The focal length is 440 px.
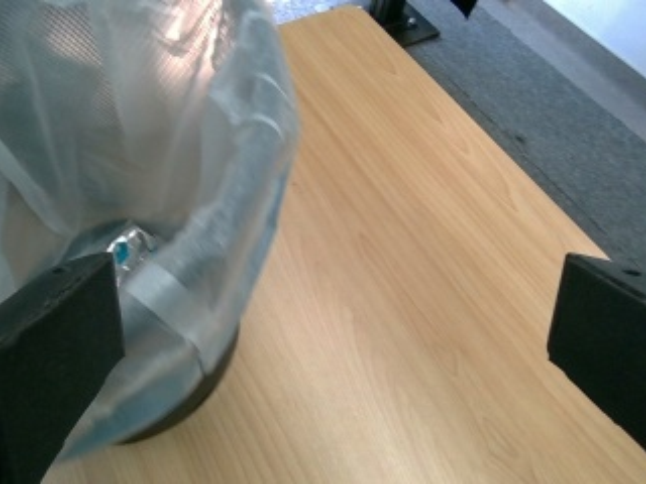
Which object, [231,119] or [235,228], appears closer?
[235,228]

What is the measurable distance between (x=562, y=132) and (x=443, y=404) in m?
1.340

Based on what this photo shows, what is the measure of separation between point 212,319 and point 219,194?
0.036 meters

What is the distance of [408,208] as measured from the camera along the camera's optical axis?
0.461 m

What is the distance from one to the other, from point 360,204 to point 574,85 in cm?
145.9

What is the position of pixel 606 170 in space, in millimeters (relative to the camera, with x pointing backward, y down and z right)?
(-1374, -216, 852)

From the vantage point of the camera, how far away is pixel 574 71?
1589 mm

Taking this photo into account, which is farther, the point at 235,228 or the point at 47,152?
the point at 47,152

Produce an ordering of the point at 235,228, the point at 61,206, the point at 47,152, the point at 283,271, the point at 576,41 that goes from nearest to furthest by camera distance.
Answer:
the point at 235,228
the point at 47,152
the point at 61,206
the point at 283,271
the point at 576,41

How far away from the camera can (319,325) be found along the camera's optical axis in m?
0.387

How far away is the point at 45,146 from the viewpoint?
0.940 feet

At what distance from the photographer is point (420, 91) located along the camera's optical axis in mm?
550

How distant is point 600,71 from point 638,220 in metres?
0.625

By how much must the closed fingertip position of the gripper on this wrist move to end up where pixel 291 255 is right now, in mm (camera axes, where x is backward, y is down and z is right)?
(-305, 6, -32)

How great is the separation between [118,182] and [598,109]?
1.631 meters

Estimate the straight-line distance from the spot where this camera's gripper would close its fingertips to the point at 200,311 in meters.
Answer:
0.037

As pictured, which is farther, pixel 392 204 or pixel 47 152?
pixel 392 204

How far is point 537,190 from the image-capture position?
494mm

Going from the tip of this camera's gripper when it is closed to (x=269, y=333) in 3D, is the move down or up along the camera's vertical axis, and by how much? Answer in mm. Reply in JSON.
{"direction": "down", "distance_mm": 73}

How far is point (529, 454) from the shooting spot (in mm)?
357

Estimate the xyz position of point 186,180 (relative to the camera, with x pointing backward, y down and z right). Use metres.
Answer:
(-0.312, -0.045, -0.099)

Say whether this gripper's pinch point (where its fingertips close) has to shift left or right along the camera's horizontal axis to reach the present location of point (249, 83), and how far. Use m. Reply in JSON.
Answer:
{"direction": "left", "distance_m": 0.027}

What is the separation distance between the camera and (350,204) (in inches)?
17.86

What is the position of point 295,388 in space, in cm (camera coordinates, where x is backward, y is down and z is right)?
(-35.8, 12.0, -2.3)

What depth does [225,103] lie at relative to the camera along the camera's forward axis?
0.517 ft

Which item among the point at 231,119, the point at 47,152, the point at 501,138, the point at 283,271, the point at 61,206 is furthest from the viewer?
the point at 501,138

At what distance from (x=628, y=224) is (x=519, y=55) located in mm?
714
